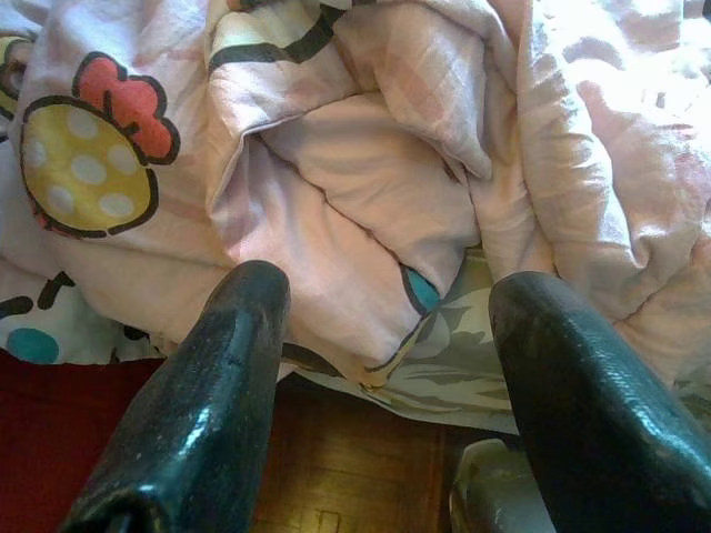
I want to know how far point (557, 414) is from point (338, 300). Report lengths in inches. Return JSON. Answer: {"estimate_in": 5.3}
State how much farther from the camera point (41, 494) is than point (497, 61). Report lengths in inches. Return JSON. Answer: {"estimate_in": 7.2}
How far from the camera would you say point (202, 162) is, in inches? Return JSON. Answer: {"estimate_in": 7.3}
Depth estimate for point (317, 20), please. Report lengths in inches. Return JSON. Answer: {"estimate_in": 7.4}
